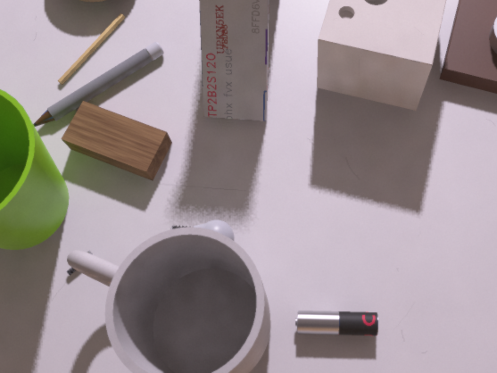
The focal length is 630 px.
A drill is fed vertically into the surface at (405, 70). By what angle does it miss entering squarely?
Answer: approximately 90 deg
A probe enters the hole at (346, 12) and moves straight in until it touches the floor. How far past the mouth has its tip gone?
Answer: approximately 0.5 centimeters
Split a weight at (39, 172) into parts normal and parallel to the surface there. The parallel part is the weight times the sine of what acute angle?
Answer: approximately 82 deg
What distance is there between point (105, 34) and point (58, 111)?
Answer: approximately 7.2 centimeters
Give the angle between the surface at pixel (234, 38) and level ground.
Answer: approximately 50 deg
